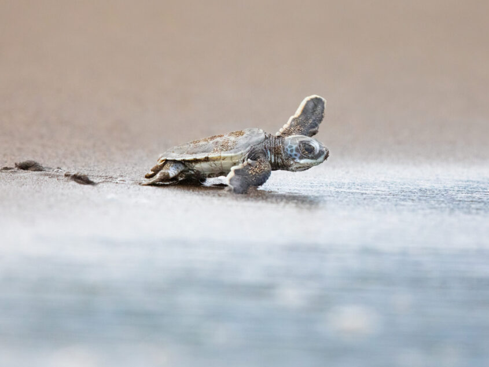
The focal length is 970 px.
Question: Sanity check: how long is the baby sea turtle really in centimeters?
Answer: around 6.9 cm

Question: So how far away from us is the baby sea turtle in this picture in centimeters?
Answer: around 35.7 cm

